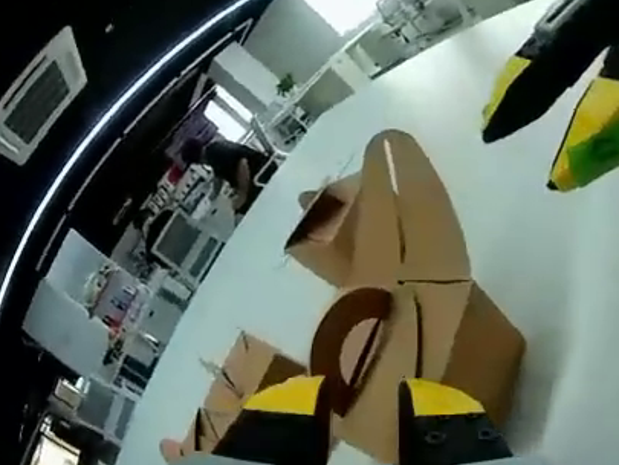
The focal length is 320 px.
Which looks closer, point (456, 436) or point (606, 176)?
point (456, 436)

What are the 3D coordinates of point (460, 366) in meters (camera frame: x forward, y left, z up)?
(0.127, -0.067, -0.062)

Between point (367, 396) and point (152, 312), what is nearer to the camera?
point (367, 396)

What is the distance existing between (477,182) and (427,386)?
26.0 centimetres

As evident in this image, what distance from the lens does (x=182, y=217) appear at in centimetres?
251.5

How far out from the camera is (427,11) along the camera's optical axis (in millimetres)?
3132

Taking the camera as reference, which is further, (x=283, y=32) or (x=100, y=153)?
(x=283, y=32)

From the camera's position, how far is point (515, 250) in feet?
0.702

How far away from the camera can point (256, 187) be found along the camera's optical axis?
2407 mm

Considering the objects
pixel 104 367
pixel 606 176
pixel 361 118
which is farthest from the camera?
pixel 104 367

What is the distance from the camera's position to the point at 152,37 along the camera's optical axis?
111.71 inches

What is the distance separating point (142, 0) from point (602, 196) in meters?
3.442

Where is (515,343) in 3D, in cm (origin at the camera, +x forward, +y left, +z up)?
(15.5, -12.0, -6.7)

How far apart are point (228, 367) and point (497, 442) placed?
265 mm

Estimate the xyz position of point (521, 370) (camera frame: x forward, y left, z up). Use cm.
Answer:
(15.5, -12.9, -8.8)

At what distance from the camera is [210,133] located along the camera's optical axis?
266.6 cm

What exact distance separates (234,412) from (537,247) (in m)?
0.274

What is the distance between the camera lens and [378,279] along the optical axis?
184mm

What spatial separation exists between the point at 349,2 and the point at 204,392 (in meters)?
4.811

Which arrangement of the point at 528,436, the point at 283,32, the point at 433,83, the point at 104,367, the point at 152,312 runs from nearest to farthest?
the point at 528,436, the point at 433,83, the point at 152,312, the point at 104,367, the point at 283,32

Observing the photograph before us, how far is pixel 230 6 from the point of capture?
11.800ft

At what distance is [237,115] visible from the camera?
536.3cm

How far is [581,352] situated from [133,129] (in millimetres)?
5304
